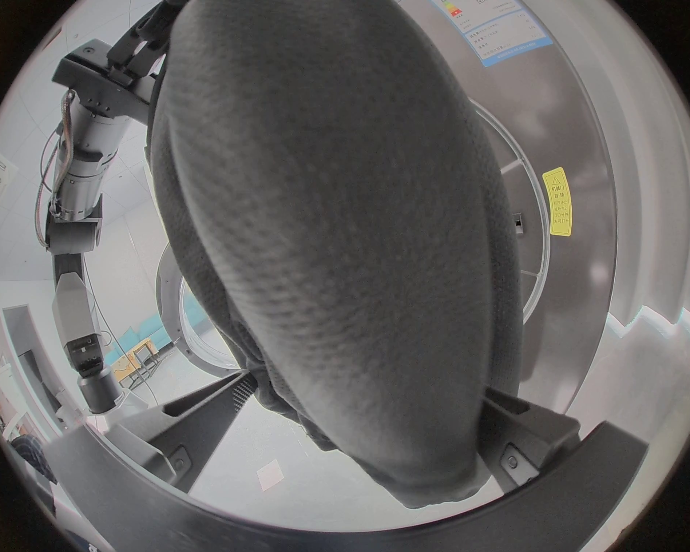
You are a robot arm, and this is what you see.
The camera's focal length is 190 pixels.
From where this photo was taken, how far away is the surface at (172, 271)? Tell me briefly.
Answer: 0.343 metres.
Depth difference? the surface at (283, 435) vs. the surface at (175, 309). Tell me briefly.
Answer: 0.169 metres, approximately.
Does the surface at (185, 287) fall at a range of less than 0.2 metres from the camera?
Answer: nope
What depth does the camera see the surface at (195, 307) at? Tell me briefly.
Answer: It's about 0.366 metres away.
Guess how far the surface at (194, 317) is from the lens. Tell me briefly.
Answer: Its depth is about 0.366 metres.
From the surface at (195, 307), how far is the surface at (175, 309)? Tell me briefly.
Answer: About 0.057 metres, straight-line.
what's the real distance the surface at (194, 317) to the surface at (185, 287)
Tell me briefly.
Answer: ~0.074 metres
